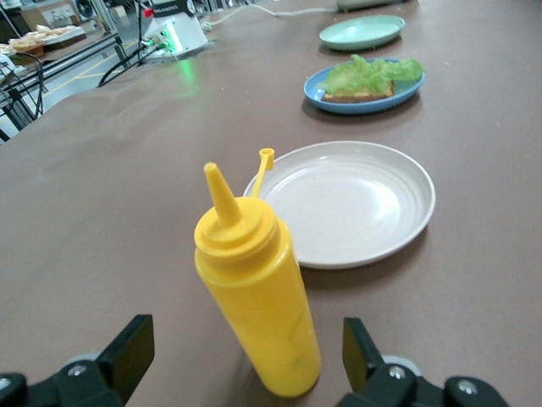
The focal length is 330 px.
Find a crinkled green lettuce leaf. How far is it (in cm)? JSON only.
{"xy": [358, 75], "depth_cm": 54.0}
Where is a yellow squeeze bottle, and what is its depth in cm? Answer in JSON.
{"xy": [247, 266], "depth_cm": 14.0}
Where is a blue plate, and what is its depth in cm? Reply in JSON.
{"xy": [405, 89], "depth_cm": 52.0}
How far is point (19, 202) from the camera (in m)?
0.512
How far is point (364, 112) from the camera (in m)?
0.501
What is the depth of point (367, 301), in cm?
27.0
